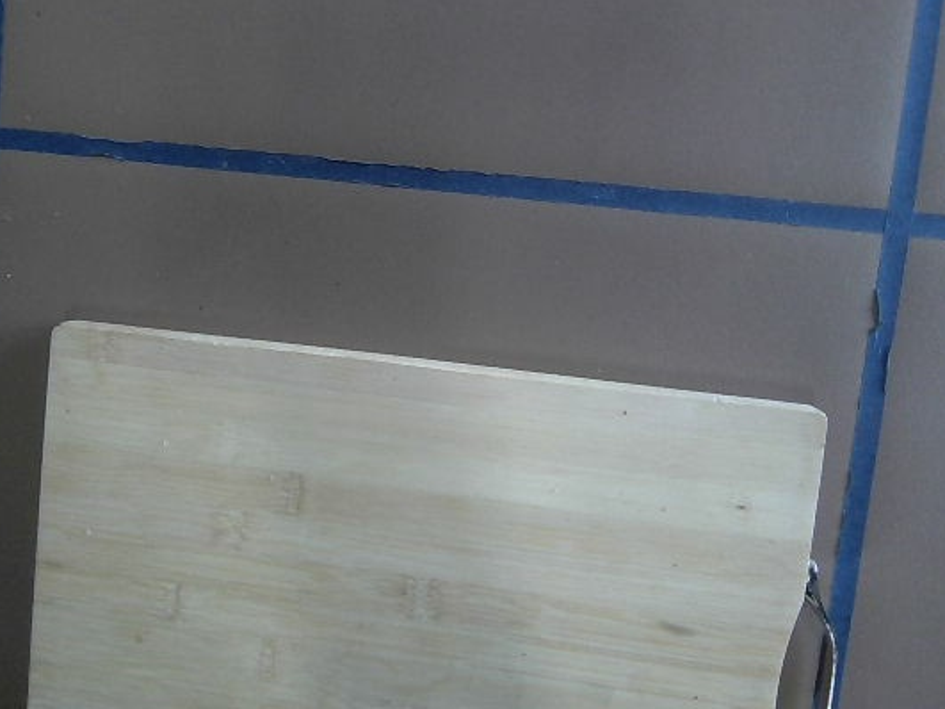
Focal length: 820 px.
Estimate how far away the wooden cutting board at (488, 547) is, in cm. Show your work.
True size ≈ 33.1 cm
Edges: (42, 514), (805, 572)
Apparent size = √((805 - 42)² + (572 - 514)²) = 765 px
Depth = focal length × true size / apparent size = 820 × 33.1 / 765 = 35.5 cm
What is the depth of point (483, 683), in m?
0.356
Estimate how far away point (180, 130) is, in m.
0.371
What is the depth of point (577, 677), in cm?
35.2
